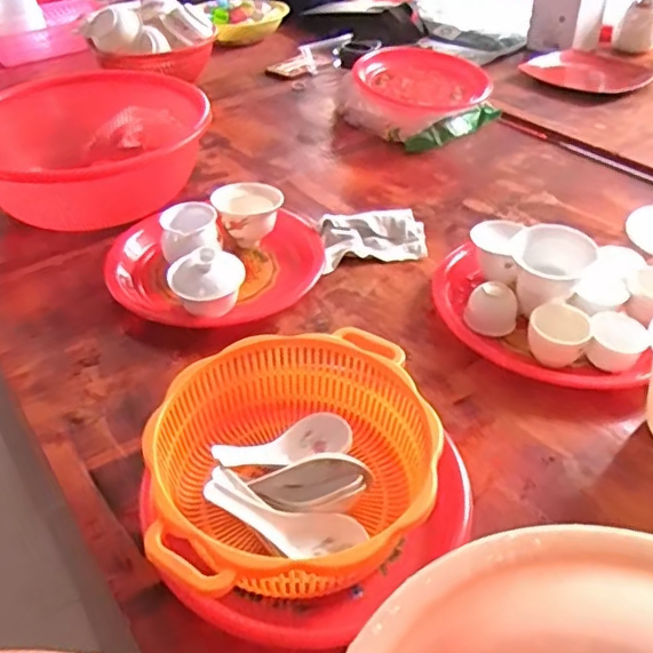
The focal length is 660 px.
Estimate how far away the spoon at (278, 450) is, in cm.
55.0
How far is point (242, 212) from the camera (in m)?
0.82
